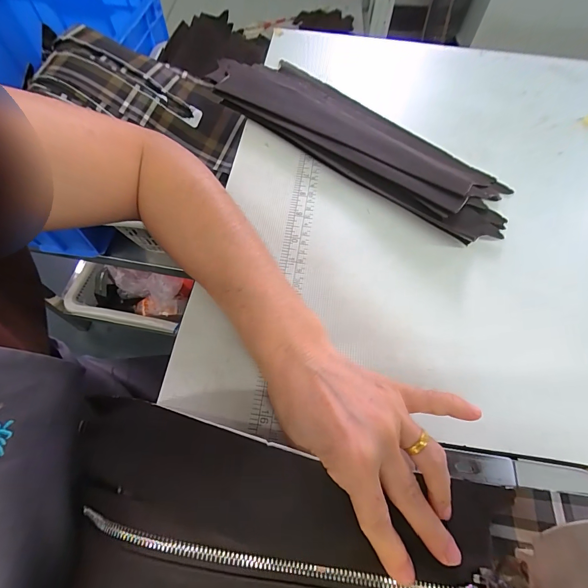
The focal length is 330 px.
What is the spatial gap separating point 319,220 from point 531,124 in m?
0.303

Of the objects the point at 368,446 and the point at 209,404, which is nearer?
the point at 368,446

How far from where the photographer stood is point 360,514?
0.172m

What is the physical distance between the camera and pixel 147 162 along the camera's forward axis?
24.8 cm

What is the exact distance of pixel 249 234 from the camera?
24.3 centimetres

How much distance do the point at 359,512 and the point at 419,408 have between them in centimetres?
6.7

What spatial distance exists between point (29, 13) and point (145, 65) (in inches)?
19.33

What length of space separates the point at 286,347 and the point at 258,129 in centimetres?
26.0

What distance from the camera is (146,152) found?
0.817 feet

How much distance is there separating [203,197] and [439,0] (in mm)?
2440

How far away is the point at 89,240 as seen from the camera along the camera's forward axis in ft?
1.788

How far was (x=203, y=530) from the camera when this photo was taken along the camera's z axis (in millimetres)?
186

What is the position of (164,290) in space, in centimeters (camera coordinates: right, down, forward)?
(-33.3, -0.8, 85.1)

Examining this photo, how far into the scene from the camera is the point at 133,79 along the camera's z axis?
45.5 centimetres

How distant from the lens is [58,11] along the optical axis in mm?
681

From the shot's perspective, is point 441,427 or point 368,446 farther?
point 441,427

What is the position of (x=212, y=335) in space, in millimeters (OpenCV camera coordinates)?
(-63, 32, 255)

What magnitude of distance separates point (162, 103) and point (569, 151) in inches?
20.39

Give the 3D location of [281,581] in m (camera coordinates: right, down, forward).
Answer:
(-0.007, 0.157, 0.181)

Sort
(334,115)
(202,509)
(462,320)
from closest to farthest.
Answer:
(202,509)
(462,320)
(334,115)

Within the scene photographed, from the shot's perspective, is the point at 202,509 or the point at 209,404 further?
the point at 209,404

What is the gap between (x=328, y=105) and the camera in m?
0.364

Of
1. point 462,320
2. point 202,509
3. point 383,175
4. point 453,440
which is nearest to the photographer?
point 202,509
